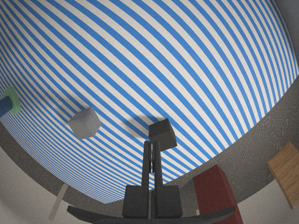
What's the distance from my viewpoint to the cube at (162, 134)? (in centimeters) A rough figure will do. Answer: 20 centimetres
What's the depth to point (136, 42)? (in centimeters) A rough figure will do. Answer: 17 centimetres
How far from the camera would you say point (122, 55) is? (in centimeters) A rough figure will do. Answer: 18 centimetres
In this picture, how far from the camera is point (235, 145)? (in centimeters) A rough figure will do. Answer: 114 centimetres
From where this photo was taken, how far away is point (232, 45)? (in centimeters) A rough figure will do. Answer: 16 centimetres
